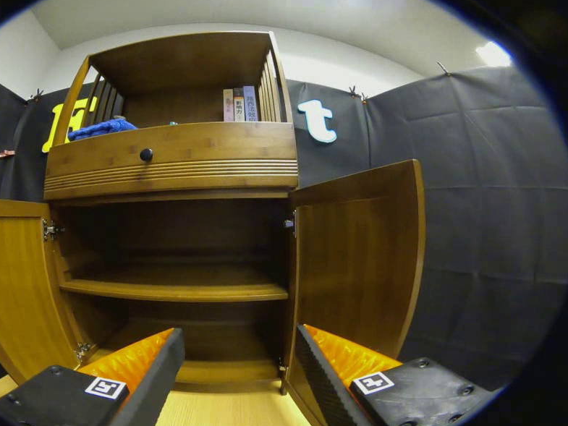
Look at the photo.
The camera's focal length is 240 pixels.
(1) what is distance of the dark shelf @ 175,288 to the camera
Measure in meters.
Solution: 0.433
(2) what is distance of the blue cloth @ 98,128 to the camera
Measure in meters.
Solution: 0.369
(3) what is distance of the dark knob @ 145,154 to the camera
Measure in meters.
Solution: 0.352
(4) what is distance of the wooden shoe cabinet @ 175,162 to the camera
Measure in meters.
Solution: 0.385
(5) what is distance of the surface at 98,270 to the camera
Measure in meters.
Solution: 0.503
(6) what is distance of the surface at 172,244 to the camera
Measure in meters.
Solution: 0.738
